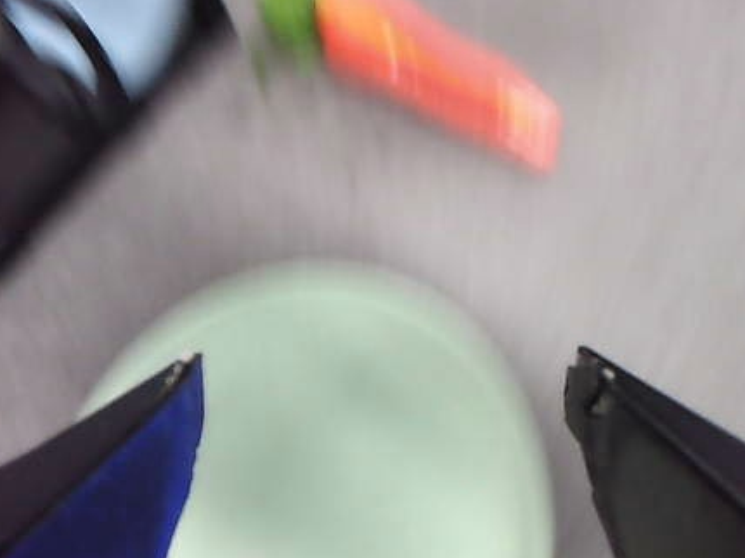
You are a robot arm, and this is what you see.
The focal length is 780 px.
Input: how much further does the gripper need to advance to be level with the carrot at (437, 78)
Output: Around 27.6 centimetres
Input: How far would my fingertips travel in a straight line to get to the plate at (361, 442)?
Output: Around 20.5 centimetres
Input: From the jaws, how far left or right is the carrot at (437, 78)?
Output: Right: 2.4 centimetres
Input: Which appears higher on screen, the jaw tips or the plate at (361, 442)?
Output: The jaw tips
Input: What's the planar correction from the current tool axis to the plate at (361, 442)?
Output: Left: 1.1 centimetres, down: 13.0 centimetres
